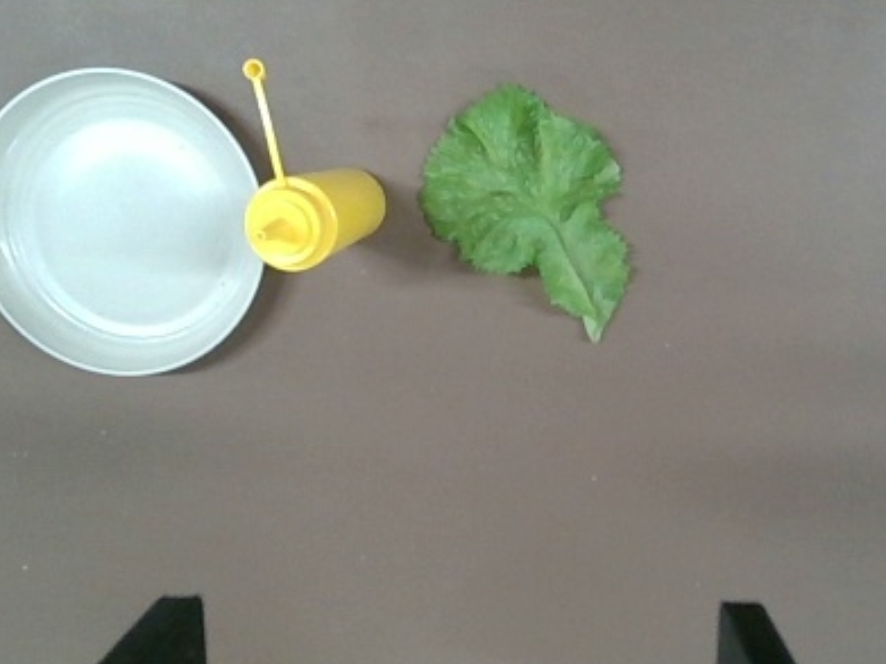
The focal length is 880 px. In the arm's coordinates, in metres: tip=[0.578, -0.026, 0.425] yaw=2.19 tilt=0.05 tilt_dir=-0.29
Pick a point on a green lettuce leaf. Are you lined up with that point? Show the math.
Green lettuce leaf: pixel (529, 198)
Where the gripper would land: (531, 297)
Offset right in the picture ~ -0.001 m
Offset up in the picture ~ 0.066 m
Picture right, in the arm's axes = (cos(yaw), sin(yaw)) = (cos(2.19), sin(2.19)) = (-0.580, 0.814)
Picture up, in the arm's axes = (-sin(yaw), cos(yaw)) = (-0.814, -0.580)
Move = offset right * picture right + offset up * picture up = -0.001 * (-0.580, 0.814) + 0.066 * (-0.814, -0.580) = (-0.053, -0.039) m
Goal = tip + move = (0.578, -0.026) + (-0.053, -0.039) = (0.525, -0.065) m
Length of the move = sqrt((-0.053)**2 + (-0.039)**2) = 0.066 m
Lined up (within 0.02 m)? 0.066 >= 0.02, so no
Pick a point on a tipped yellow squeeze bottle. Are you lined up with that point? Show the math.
Tipped yellow squeeze bottle: pixel (318, 218)
Where the gripper would land: (531, 297)
Offset right in the picture ~ -0.100 m
Offset up in the picture ~ 0.061 m
Picture right, in the arm's axes = (cos(yaw), sin(yaw)) = (cos(2.19), sin(2.19)) = (-0.580, 0.814)
Picture up, in the arm's axes = (-sin(yaw), cos(yaw)) = (-0.814, -0.580)
Move = offset right * picture right + offset up * picture up = -0.100 * (-0.580, 0.814) + 0.061 * (-0.814, -0.580) = (0.008, -0.117) m
Goal = tip + move = (0.578, -0.026) + (0.008, -0.117) = (0.586, -0.143) m
Length of the move = sqrt(0.008**2 + (-0.117)**2) = 0.117 m
Lined up (within 0.02 m)? 0.117 >= 0.02, so no
